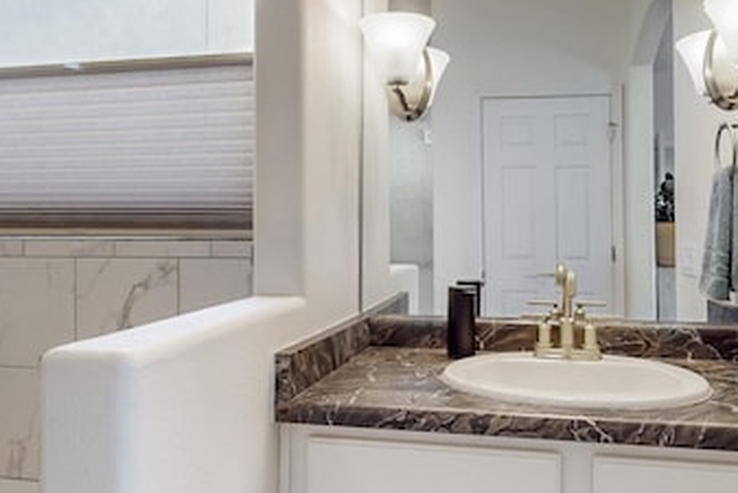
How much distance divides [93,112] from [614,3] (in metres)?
1.51

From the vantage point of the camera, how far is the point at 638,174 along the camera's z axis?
5.77ft

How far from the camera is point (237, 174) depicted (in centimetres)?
194

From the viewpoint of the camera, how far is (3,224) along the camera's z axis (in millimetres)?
2128

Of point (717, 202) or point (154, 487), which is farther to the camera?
point (717, 202)

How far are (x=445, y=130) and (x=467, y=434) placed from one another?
3.18 ft

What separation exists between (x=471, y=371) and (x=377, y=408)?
0.38m

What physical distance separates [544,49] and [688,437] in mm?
1116

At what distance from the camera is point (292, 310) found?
1377mm

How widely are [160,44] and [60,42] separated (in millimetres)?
347

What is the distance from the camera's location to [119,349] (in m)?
0.93

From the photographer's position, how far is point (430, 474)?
1222 millimetres

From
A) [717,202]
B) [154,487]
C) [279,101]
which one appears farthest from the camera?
[717,202]

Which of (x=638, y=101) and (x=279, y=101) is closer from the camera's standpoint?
(x=279, y=101)

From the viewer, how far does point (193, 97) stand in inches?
77.8

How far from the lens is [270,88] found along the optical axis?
55.4 inches

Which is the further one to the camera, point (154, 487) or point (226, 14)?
point (226, 14)

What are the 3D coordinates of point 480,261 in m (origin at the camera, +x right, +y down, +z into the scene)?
(0.31, 0.04, 1.86)

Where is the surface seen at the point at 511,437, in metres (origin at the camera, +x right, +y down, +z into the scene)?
(0.25, 0.33, 1.17)

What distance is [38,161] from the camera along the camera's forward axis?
6.89 ft

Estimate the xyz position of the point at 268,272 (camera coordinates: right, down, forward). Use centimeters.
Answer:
(-21, 5, 143)

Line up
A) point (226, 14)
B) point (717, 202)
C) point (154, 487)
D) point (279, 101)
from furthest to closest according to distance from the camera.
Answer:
point (226, 14) → point (717, 202) → point (279, 101) → point (154, 487)

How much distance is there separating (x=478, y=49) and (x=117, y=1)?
109 cm
